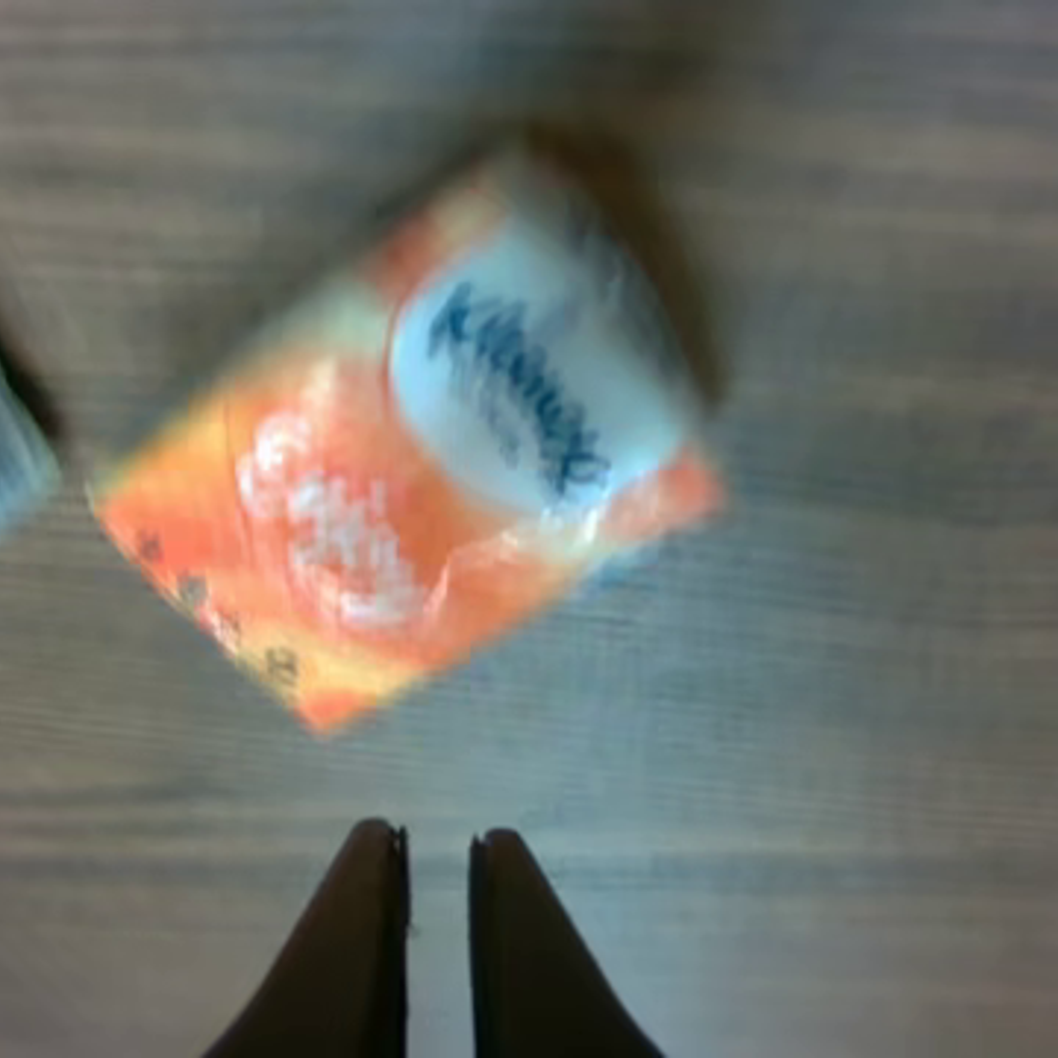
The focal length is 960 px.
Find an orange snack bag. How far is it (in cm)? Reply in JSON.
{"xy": [433, 454], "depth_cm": 11.7}
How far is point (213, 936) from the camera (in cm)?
23.0
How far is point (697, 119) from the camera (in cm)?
11.8
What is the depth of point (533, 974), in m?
0.064
